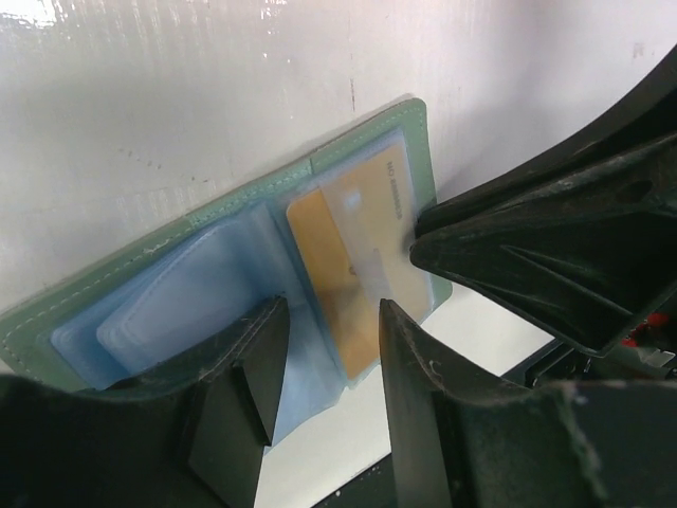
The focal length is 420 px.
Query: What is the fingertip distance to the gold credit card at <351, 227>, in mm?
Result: 31
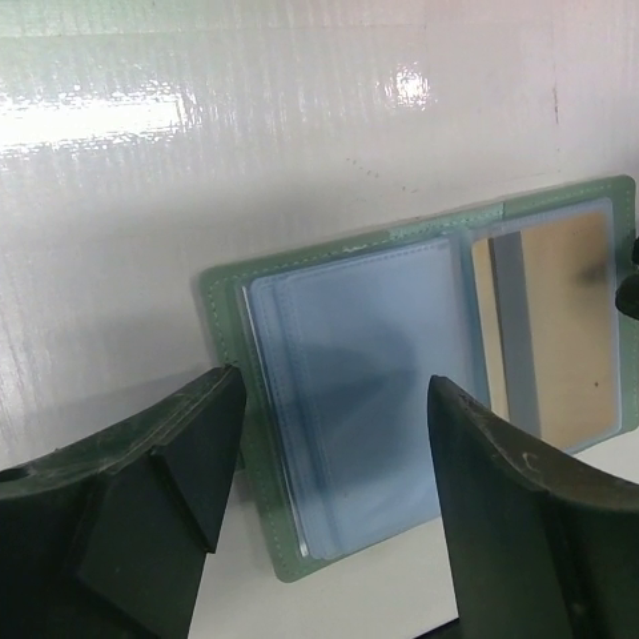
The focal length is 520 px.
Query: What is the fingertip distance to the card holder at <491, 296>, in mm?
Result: 66
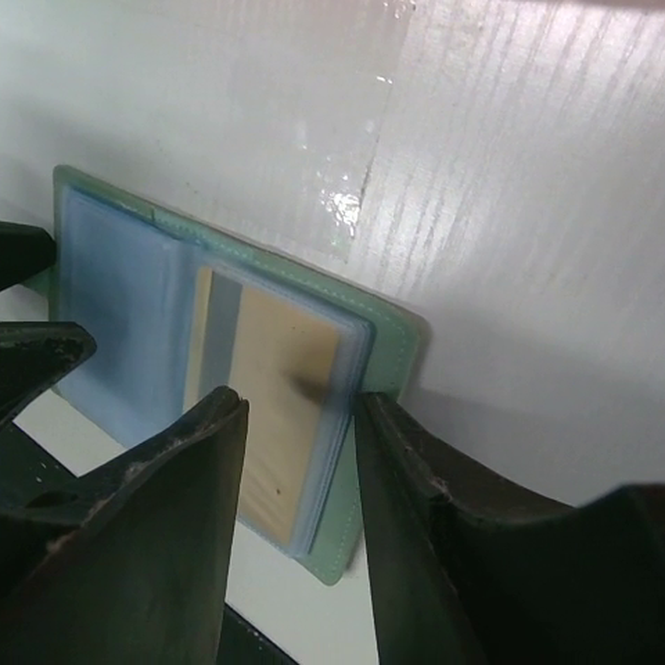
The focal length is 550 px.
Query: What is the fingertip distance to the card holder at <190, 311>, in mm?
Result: 61
